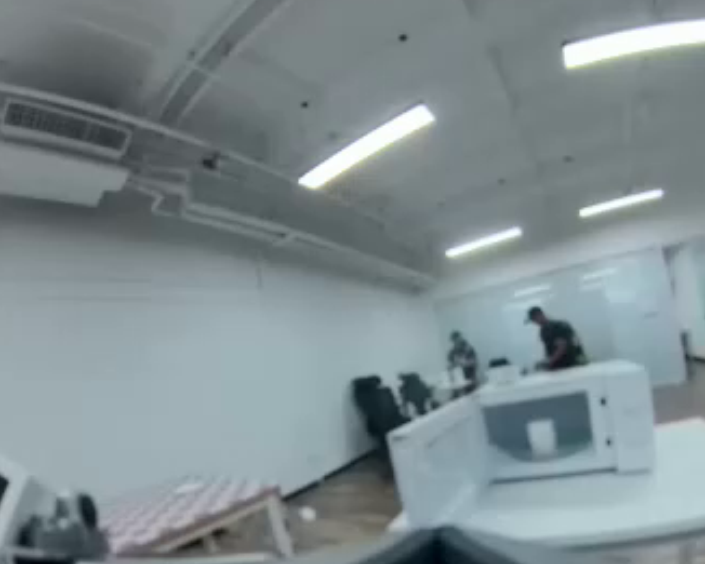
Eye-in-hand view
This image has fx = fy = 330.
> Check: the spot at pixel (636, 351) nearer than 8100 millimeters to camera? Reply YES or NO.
YES.
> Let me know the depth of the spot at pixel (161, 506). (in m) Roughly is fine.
1.15 meters.
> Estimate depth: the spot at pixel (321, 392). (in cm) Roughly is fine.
389 centimeters.
